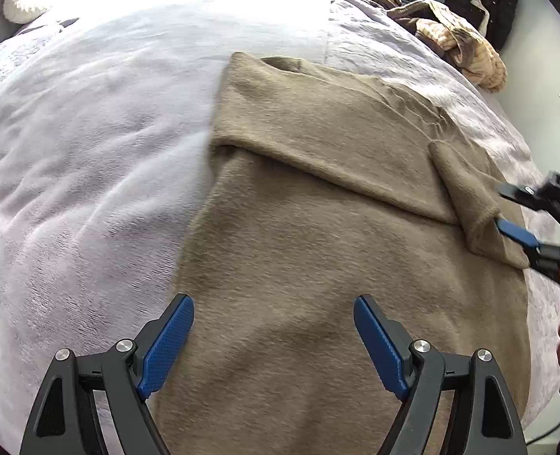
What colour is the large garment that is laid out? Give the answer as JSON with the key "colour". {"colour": "brown"}
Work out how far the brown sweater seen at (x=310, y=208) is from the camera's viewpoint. Around 160 mm
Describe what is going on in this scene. A garment is spread out on a soft, cloth-covered surface, with part of it folded over near the right side. Gripper fingers reach in from the bottom and right edges of the view. A bunched patterned cloth lies in the top right corner.
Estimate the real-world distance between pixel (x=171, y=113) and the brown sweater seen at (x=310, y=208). Around 142 mm
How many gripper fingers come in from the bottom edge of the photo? There are two gripper fingers at the bottom edge.
